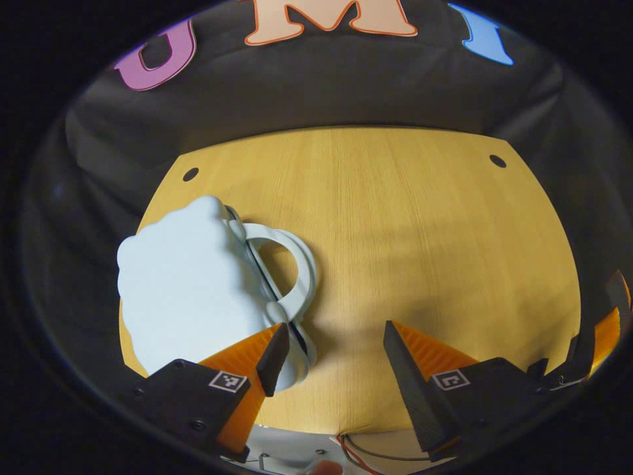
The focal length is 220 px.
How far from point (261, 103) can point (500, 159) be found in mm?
631

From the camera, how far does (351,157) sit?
0.408 metres

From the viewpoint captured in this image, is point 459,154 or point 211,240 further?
point 459,154

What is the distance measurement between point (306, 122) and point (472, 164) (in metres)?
0.420

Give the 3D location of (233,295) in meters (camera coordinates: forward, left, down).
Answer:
(0.196, 0.085, 0.066)

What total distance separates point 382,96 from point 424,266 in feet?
1.385

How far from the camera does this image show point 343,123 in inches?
18.12

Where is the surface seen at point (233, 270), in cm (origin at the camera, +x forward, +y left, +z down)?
(21.2, 8.9, 3.9)

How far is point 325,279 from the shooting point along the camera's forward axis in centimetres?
29.1

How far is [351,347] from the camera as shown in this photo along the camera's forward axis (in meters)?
0.237

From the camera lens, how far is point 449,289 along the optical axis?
24.9cm

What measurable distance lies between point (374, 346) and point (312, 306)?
10.4cm

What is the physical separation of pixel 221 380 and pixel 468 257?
13.59 inches

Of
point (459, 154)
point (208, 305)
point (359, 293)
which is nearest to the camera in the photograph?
point (208, 305)

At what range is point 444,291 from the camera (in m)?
0.249

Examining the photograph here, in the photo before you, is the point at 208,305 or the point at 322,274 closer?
the point at 208,305

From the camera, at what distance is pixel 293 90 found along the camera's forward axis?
1.229 ft

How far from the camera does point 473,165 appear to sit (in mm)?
353

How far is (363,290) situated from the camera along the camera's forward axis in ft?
0.897

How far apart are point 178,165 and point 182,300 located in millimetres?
572

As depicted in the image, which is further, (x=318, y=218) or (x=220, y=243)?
(x=318, y=218)

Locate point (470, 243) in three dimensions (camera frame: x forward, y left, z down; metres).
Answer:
(0.275, -0.247, 0.010)

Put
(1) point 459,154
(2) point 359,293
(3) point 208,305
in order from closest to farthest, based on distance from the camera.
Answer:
(3) point 208,305
(2) point 359,293
(1) point 459,154
